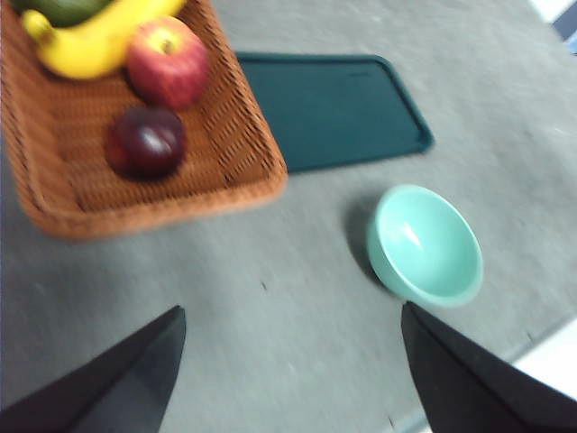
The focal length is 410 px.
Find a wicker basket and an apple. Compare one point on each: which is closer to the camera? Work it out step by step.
Wicker basket: pixel (54, 193), depth ≈ 29.1 cm
Apple: pixel (169, 61), depth ≈ 34.4 cm
Depths: 29.1 < 34.4
Closer to the camera: wicker basket
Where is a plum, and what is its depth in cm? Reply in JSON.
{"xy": [145, 141], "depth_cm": 30.6}
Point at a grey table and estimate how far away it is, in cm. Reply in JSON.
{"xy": [271, 343], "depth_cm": 34.6}
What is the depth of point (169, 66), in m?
0.344
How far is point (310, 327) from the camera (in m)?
0.367
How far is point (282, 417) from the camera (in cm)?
32.3
